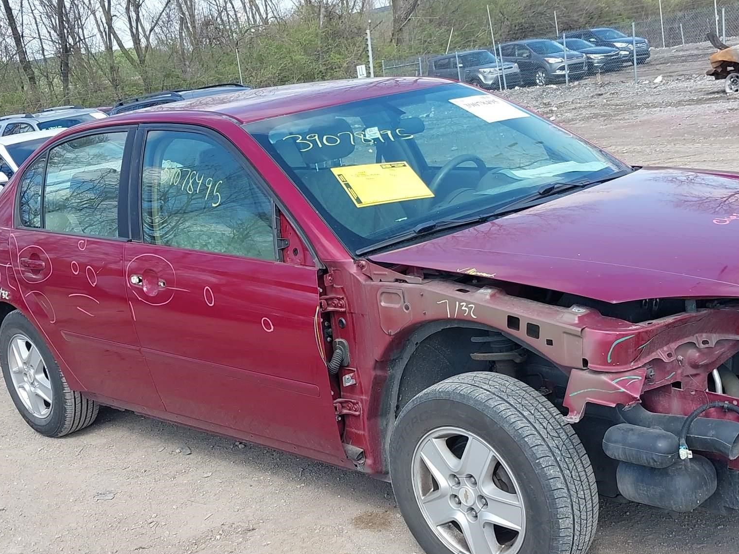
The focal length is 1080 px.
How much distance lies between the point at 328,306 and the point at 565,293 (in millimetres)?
946

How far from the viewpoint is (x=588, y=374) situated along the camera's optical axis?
129 inches

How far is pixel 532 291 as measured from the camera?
3544 mm

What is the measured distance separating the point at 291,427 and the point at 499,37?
3881 centimetres

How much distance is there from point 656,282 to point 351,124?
1699 millimetres

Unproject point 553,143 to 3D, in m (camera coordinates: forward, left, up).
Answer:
(5.01, -0.84, 0.61)

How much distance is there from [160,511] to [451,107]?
2251 mm

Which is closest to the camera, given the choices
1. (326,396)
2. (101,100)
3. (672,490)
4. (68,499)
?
(672,490)

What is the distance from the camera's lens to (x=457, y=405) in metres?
3.55

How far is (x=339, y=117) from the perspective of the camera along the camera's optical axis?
15.1 ft

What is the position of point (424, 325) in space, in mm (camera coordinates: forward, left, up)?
(3771, -190, -170)

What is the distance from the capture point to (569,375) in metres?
3.42

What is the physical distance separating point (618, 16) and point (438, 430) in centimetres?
4405

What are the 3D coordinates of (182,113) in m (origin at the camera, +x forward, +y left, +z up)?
(4.80, 0.82, 0.71)

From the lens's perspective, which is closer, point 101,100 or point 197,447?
point 197,447

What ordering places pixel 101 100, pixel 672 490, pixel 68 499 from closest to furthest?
pixel 672 490, pixel 68 499, pixel 101 100

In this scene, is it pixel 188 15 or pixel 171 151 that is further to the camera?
pixel 188 15

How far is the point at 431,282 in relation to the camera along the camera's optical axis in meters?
3.71

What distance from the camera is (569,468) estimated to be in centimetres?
337

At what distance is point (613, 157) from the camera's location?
199 inches

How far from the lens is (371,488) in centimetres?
483

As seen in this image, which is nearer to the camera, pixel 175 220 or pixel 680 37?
pixel 175 220

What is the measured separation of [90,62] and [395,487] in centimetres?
3963
